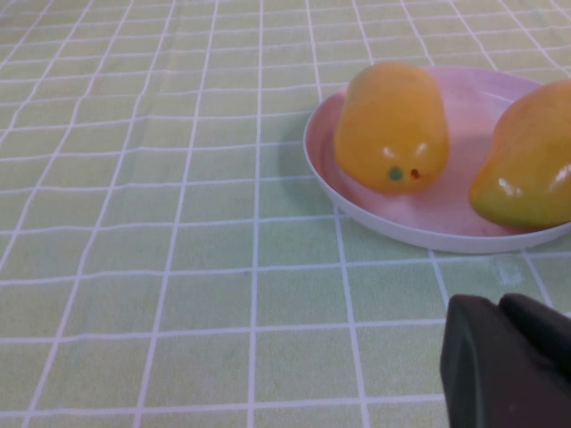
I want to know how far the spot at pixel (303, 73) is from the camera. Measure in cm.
46.4 centimeters
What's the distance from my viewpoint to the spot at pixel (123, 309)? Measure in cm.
28.3 centimeters
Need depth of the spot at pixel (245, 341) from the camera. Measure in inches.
10.4 inches
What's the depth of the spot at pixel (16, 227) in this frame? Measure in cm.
33.7 centimeters
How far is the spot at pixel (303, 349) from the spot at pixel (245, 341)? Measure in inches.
1.1 inches
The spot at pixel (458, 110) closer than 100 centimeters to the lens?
yes
